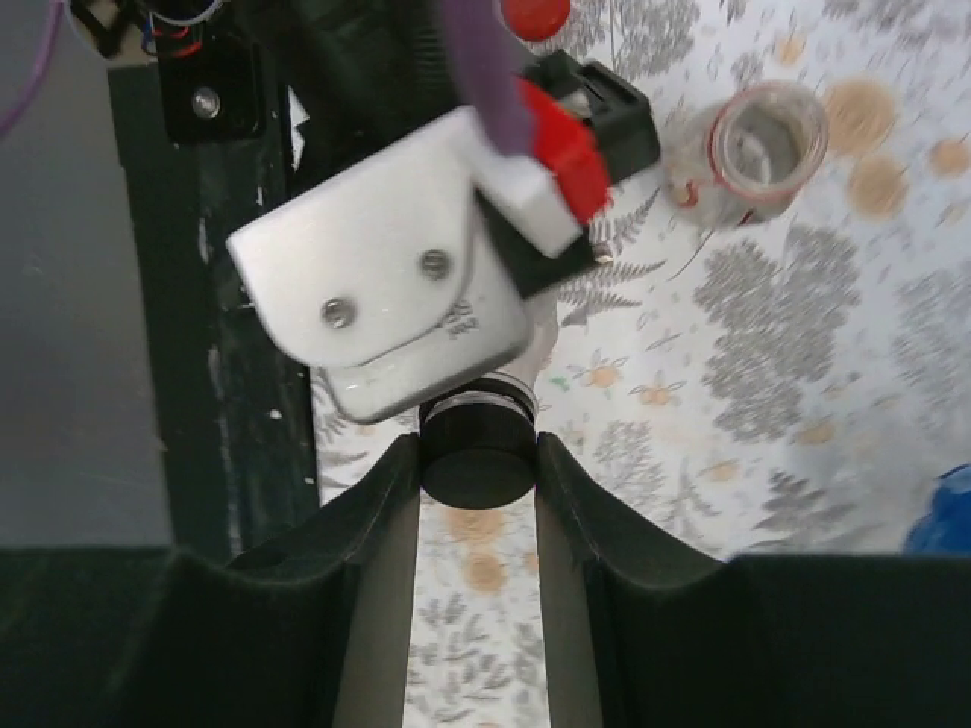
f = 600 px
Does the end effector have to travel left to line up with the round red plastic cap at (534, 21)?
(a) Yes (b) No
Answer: (b)
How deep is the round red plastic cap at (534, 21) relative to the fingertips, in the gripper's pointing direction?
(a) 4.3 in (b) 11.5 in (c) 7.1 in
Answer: (b)
